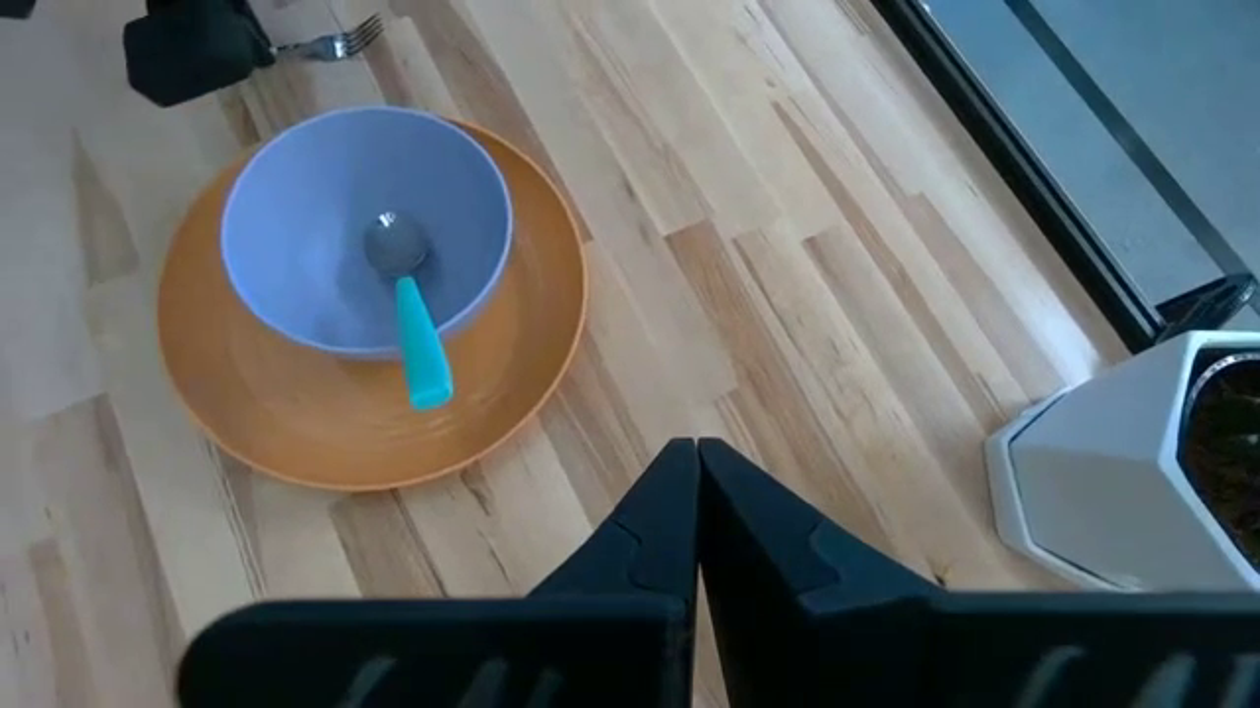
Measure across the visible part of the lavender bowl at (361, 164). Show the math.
Physical size: about 14.3 cm
Opposite edges: (366, 109), (366, 356)
Size in the image = 356 - 109 = 247 px
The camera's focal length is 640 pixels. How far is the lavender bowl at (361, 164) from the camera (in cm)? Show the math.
Distance from the camera = focal length * physical size / size in the image = 640 * 14.3 / 247 = 37.1 cm
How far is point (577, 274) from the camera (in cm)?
41.1
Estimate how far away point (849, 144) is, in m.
0.498
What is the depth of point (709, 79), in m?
0.502
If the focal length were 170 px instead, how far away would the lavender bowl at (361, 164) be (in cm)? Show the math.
Distance from the camera = focal length * physical size / size in the image = 170 * 14.3 / 247 = 9.8 cm
